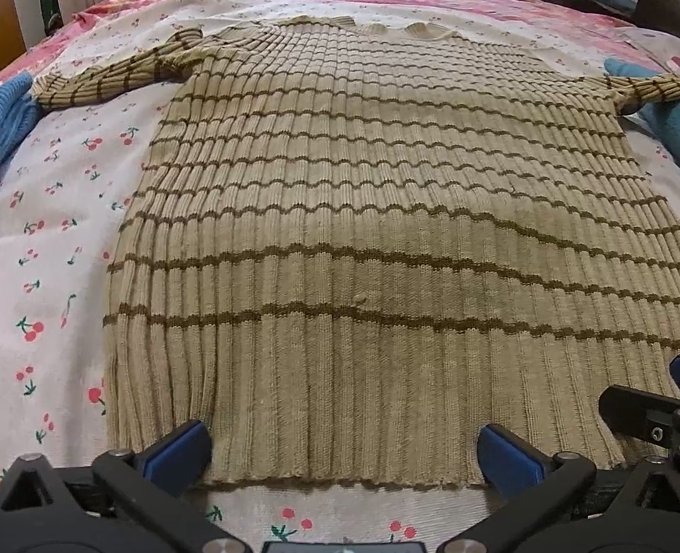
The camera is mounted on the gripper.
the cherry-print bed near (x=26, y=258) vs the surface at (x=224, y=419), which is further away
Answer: The more distant is the cherry-print bed near (x=26, y=258).
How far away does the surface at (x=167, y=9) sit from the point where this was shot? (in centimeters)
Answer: It's about 51.0 cm away.
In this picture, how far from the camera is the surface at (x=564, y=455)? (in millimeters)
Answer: 86 mm from the camera.
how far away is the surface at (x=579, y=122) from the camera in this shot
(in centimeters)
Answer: The surface at (x=579, y=122) sits about 28.2 cm away.
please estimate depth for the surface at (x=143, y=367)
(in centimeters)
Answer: The surface at (x=143, y=367) sits about 14.5 cm away.
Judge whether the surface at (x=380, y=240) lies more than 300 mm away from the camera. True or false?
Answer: False
